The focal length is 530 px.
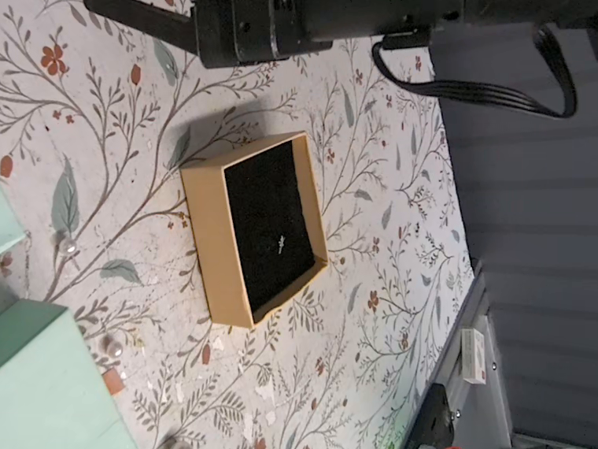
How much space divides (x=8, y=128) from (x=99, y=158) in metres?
0.047

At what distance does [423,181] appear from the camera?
1.961ft

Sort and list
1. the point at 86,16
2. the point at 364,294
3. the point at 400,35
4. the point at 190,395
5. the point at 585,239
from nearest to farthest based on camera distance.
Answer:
the point at 400,35
the point at 86,16
the point at 190,395
the point at 364,294
the point at 585,239

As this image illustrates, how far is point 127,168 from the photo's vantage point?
0.257 m

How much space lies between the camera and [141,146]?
0.867 feet

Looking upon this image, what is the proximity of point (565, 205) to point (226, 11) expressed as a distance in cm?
61.3

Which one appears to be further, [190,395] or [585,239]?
[585,239]

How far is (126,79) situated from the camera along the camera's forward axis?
0.836 feet

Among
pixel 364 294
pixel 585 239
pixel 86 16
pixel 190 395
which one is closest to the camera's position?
pixel 86 16

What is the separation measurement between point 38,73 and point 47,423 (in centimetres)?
13.4

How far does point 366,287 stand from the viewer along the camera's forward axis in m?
0.476

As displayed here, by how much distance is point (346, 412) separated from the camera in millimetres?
446

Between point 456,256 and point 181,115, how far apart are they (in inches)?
18.55

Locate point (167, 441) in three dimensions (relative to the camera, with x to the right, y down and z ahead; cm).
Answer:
(-7.1, 10.6, 28.1)

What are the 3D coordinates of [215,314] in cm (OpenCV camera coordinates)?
(-5.0, 4.8, 30.6)

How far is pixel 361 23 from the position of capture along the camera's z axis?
0.591ft

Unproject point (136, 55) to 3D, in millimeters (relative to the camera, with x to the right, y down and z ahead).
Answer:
(-85, -82, 260)

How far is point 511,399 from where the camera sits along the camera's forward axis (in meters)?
0.855

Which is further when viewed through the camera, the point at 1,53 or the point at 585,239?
the point at 585,239

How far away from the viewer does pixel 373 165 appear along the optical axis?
0.492 metres

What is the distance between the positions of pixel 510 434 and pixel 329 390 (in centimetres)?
53.4

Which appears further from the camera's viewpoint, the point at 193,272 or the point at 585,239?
the point at 585,239

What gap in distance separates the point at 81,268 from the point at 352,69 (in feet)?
1.005
